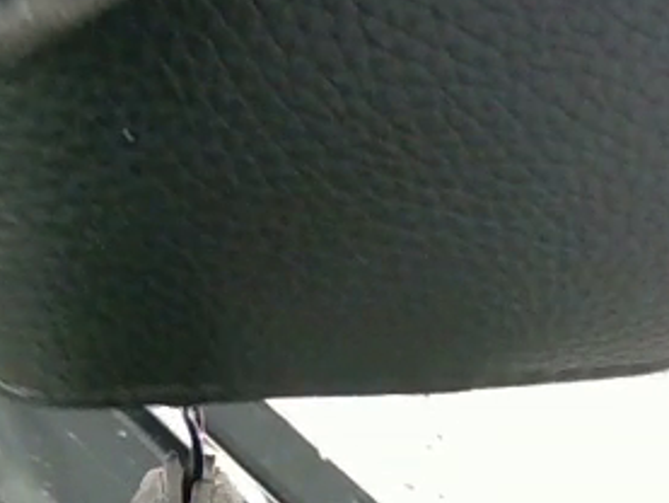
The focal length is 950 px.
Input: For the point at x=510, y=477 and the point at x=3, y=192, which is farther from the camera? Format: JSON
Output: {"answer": "point at x=510, y=477"}
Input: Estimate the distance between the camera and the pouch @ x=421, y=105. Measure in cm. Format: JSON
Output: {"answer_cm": 8.9}
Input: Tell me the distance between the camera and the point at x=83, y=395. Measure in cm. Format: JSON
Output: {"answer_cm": 10.0}
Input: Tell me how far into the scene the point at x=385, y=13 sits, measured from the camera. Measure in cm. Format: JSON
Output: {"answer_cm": 8.3}
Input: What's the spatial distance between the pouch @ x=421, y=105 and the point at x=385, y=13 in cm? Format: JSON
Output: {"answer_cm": 1.0}
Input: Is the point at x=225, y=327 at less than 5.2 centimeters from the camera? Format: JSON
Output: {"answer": false}
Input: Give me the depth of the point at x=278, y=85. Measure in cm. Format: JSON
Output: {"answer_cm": 8.4}
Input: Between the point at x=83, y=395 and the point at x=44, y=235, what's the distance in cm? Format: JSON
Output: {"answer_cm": 2.1}
